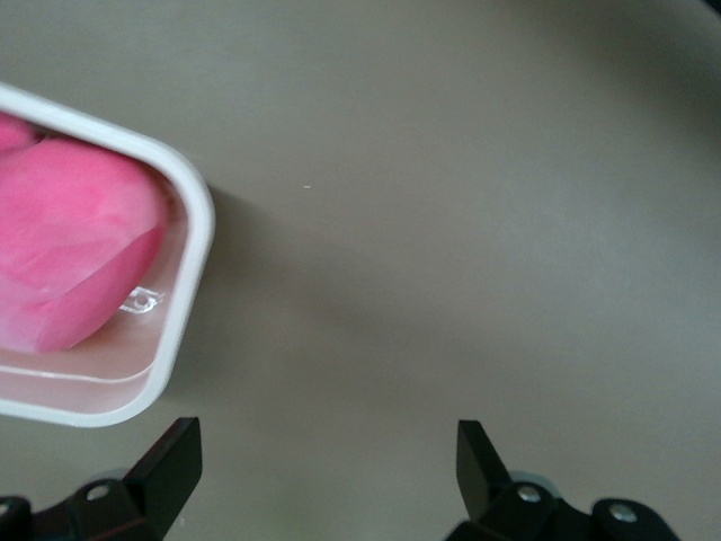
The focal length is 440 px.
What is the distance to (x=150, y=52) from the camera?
41.2 cm

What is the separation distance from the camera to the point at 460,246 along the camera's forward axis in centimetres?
51.9

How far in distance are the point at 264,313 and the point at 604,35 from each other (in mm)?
495

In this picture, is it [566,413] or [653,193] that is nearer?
[653,193]

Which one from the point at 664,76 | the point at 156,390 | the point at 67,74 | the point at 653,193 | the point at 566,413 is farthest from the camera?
the point at 566,413

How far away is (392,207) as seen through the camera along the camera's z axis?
0.493 metres

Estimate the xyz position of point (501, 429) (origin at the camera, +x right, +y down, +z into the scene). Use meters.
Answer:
(0.191, 0.218, 0.599)

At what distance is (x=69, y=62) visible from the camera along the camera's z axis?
0.403 meters

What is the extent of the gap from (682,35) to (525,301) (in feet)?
1.162

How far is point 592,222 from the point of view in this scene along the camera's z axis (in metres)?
0.541

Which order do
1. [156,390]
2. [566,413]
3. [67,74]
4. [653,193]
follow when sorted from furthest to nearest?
1. [566,413]
2. [653,193]
3. [67,74]
4. [156,390]

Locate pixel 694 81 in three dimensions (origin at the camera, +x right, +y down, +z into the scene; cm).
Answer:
(39.6, -22.8, 51.7)

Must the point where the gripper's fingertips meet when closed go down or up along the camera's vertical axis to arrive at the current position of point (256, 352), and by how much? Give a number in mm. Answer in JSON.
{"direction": "down", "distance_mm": 34}

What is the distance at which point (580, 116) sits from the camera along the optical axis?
0.503 m

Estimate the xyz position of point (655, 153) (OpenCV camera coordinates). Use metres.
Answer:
(0.359, -0.146, 0.532)

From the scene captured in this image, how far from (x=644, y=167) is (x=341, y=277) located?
1.307 feet

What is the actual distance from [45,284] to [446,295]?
402 millimetres

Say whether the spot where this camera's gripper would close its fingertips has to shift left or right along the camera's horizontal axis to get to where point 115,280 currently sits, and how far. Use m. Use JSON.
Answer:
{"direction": "left", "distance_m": 0.198}

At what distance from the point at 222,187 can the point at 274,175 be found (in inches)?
2.18

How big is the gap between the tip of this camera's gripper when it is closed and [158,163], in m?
0.251

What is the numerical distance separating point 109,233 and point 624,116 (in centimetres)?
56.1

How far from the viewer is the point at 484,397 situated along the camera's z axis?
0.580 meters

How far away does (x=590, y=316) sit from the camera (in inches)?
22.68

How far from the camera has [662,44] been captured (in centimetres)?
49.8

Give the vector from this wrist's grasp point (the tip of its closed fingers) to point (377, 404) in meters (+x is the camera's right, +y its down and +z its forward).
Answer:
(0.029, 0.108, 0.391)

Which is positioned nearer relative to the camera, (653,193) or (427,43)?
(427,43)

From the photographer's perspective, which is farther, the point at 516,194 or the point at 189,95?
the point at 516,194
